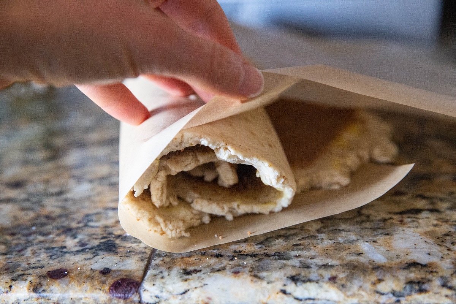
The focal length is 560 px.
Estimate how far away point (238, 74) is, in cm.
21.4
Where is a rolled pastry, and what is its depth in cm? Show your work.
Pixel: (214, 176)
Edges: (127, 208), (282, 148)
Span in the image = √((282 - 127)² + (208 - 148)²) = 166 px
Real span ≈ 7.2 cm
Depth = focal length · real span / span in the image = 560 · 7.2 / 166 = 24.3 cm
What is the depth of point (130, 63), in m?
0.193
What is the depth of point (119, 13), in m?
0.192
